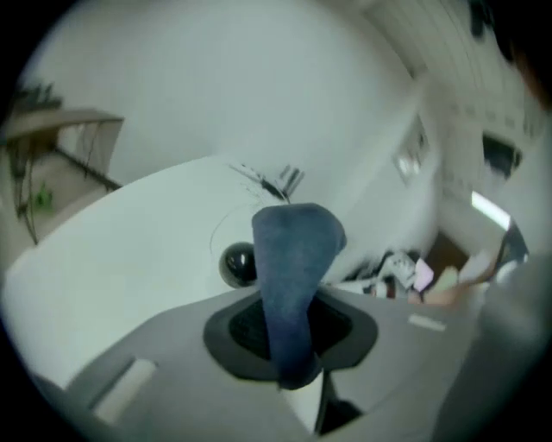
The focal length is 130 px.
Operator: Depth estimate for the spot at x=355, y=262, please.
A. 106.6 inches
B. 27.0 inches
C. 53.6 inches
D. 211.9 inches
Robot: C
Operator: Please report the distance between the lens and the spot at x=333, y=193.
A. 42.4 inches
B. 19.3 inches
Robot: A
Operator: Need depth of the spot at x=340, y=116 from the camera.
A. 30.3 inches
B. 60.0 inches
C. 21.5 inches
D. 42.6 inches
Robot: A
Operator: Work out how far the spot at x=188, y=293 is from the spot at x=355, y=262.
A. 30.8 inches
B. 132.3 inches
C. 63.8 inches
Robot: C
